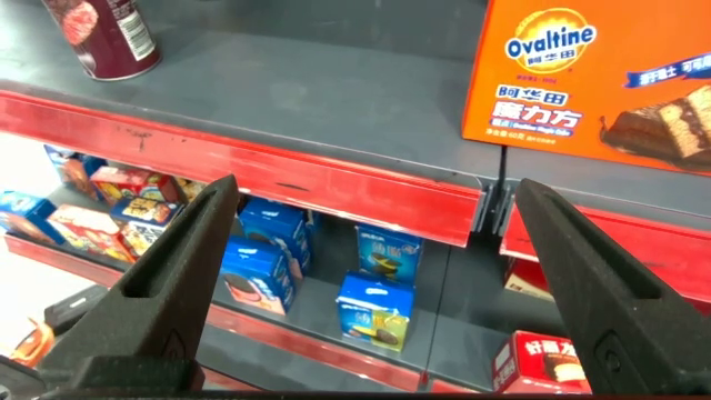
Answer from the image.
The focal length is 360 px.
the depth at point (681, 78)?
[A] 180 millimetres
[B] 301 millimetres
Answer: A
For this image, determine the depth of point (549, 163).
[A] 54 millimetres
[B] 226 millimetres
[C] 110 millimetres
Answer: B
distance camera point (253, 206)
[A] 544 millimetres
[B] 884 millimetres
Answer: A
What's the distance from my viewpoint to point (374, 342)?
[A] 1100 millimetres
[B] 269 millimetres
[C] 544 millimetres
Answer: C
